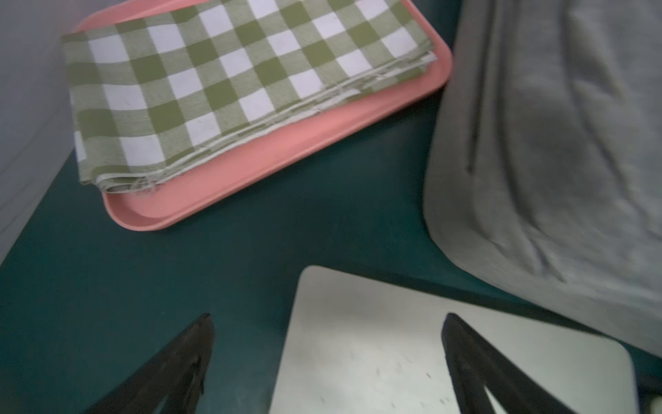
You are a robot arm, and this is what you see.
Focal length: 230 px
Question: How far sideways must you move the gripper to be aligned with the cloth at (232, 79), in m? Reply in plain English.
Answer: For the fingers to line up with the cloth at (232, 79), the hand should shift 0.084 m to the left.

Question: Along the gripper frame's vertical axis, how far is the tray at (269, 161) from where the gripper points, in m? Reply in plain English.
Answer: The gripper's vertical error to the tray at (269, 161), expressed in its own frame, is 0.031 m up.

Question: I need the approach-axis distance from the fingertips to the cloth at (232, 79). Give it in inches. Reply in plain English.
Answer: In the gripper's forward direction, the gap from the tips to the cloth at (232, 79) measures 6.5 in.

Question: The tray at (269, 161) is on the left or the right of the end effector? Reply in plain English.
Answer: To bring the tool in line with the tray at (269, 161), nudge it left.

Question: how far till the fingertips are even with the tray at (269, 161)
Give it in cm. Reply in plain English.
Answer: The forward distance from the fingertips along the gripper's axis to the tray at (269, 161) is 11.8 cm.

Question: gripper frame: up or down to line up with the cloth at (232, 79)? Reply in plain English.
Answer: In the end effector's frame, the vertical direction toward the cloth at (232, 79) is up.

